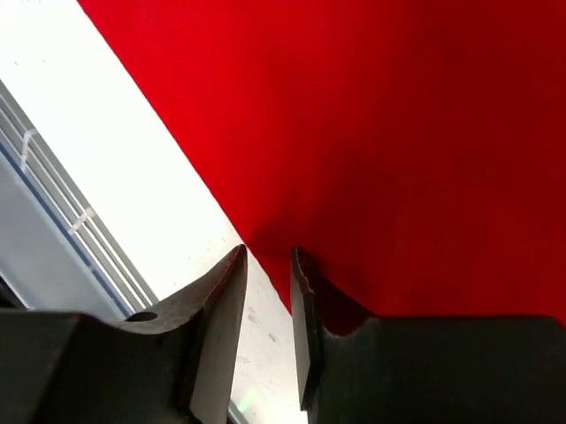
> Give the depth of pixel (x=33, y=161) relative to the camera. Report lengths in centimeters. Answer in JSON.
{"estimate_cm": 28.2}
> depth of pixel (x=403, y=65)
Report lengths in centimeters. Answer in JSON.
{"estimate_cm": 9.2}
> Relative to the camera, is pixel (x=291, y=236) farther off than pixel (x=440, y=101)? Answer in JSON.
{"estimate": true}
